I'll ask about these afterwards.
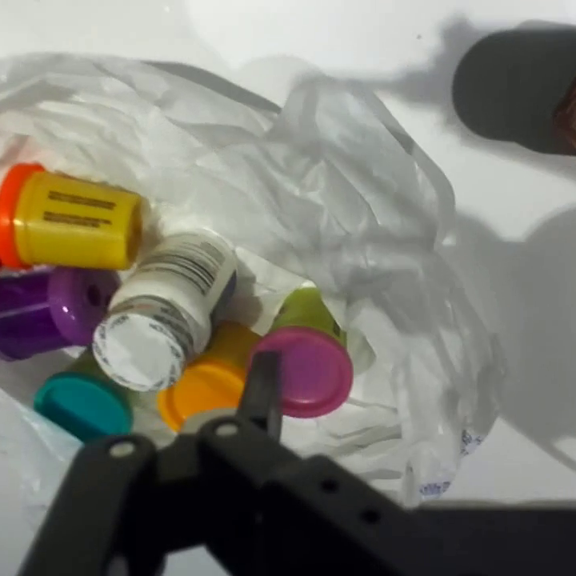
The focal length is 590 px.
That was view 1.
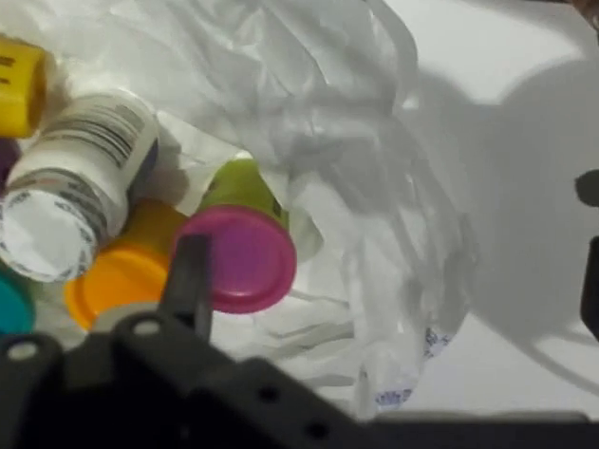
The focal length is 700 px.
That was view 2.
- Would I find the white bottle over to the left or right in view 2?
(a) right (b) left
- (b) left
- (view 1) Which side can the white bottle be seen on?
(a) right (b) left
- (b) left
